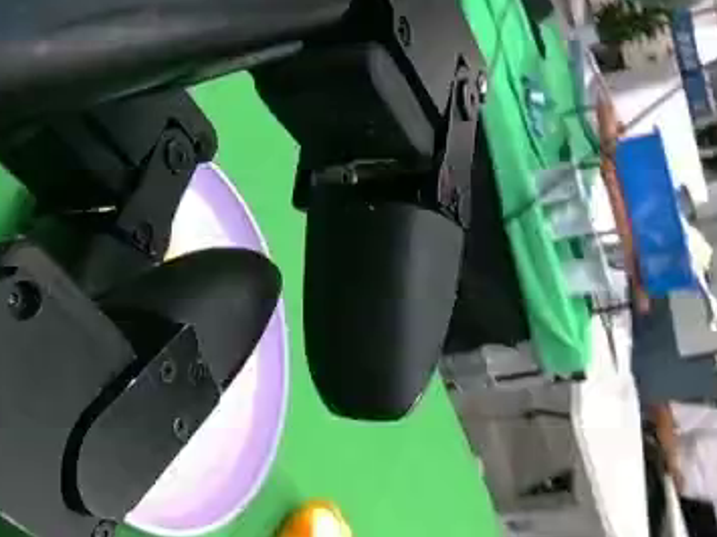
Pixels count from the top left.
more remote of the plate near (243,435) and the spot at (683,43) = The spot at (683,43)
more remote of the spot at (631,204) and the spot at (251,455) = The spot at (631,204)
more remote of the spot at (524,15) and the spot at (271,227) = The spot at (524,15)
